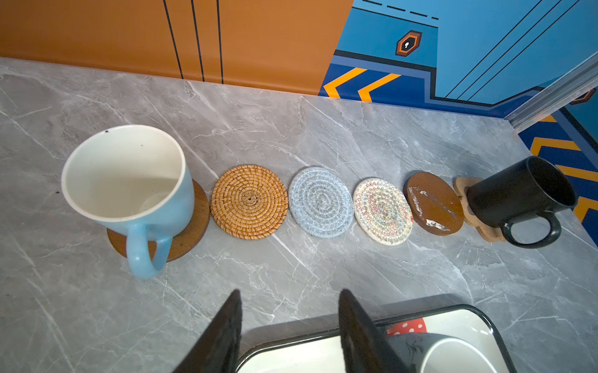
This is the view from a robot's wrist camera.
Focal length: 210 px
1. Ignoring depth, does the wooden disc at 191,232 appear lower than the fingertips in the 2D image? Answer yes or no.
no
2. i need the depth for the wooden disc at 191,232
25.5 cm
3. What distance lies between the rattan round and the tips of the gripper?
21.0 cm
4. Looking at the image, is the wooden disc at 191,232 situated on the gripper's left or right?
left
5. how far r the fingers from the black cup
41.4 cm
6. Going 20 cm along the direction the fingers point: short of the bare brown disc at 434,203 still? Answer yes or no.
yes
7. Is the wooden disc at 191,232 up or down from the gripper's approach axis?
down
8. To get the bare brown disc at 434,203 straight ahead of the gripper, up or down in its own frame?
down
